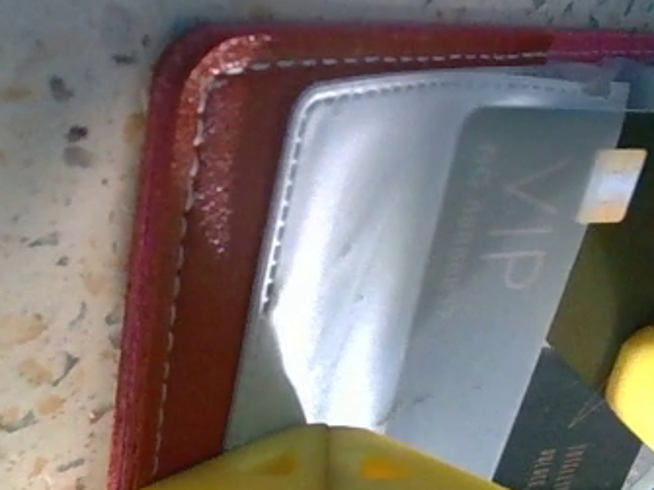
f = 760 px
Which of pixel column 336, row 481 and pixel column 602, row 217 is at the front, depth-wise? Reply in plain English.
Between pixel column 336, row 481 and pixel column 602, row 217, the one that comes first in depth is pixel column 336, row 481.
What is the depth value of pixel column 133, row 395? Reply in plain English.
The camera is separated from pixel column 133, row 395 by 72 millimetres.
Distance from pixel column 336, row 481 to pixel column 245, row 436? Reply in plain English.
Measured in 3D, the distance from pixel column 245, row 436 to pixel column 336, row 481 is 13 millimetres.
